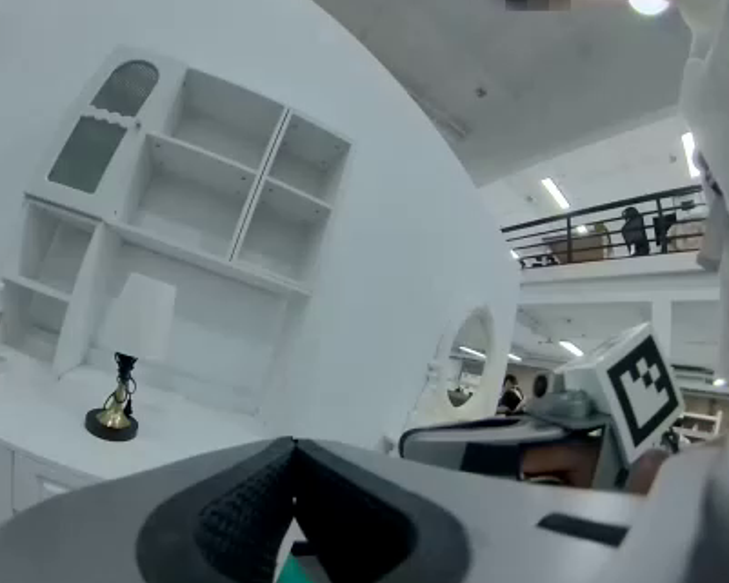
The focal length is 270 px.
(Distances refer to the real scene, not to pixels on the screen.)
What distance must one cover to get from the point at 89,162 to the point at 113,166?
0.284ft

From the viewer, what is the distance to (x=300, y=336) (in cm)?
89.5

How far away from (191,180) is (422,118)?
149.6cm

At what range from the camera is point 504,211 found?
242.51 inches

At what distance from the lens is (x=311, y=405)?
3.709ft

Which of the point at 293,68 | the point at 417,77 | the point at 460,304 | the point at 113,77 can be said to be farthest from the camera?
the point at 417,77

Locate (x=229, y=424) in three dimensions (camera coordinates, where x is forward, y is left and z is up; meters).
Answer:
(0.793, 0.439, -0.459)

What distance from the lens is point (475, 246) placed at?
6.122 ft

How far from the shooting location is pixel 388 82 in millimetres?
1551

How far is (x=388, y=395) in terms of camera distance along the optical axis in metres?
1.392

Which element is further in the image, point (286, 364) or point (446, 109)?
point (446, 109)

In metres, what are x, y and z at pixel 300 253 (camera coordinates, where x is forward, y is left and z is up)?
(1.112, 0.259, 0.161)

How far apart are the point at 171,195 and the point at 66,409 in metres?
0.842

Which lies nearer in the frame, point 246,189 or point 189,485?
point 189,485

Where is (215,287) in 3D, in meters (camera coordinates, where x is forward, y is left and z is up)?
(0.954, 0.571, 0.019)

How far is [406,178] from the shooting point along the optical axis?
1.528 m

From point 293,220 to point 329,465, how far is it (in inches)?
45.04

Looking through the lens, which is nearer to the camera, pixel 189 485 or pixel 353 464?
pixel 189 485

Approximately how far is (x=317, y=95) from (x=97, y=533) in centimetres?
161.7

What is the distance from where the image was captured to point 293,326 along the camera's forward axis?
95.6 centimetres

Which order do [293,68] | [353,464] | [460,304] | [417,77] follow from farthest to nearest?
1. [417,77]
2. [460,304]
3. [293,68]
4. [353,464]

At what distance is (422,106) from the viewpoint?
4931 mm

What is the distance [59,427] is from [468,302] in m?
1.948
